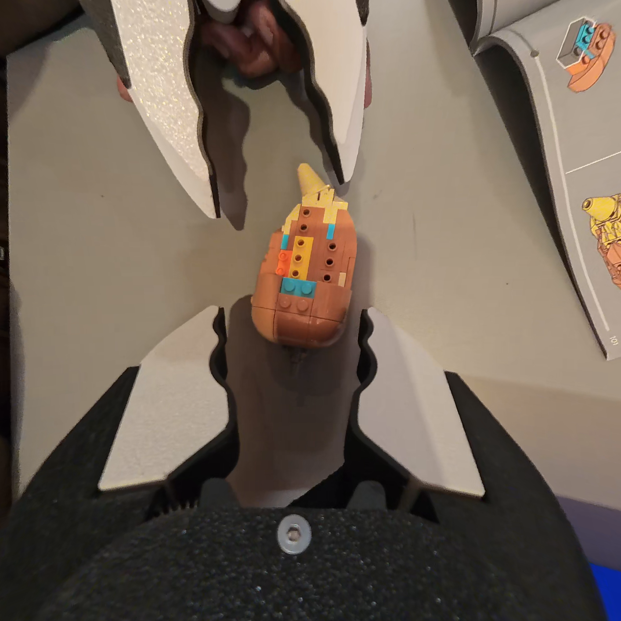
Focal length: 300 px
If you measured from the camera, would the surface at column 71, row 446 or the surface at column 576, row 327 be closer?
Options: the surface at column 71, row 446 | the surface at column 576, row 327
the surface at column 71, row 446
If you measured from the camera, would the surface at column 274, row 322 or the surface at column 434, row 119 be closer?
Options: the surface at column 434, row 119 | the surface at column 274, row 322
the surface at column 274, row 322
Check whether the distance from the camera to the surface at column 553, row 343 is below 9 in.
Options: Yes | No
Yes
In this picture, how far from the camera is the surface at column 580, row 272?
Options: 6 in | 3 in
6 in
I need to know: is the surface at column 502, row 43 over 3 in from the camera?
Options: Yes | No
Yes
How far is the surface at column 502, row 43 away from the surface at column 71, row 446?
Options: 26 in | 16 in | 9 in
9 in
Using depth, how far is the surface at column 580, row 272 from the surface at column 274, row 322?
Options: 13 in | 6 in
6 in
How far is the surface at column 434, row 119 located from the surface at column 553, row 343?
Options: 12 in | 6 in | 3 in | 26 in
6 in
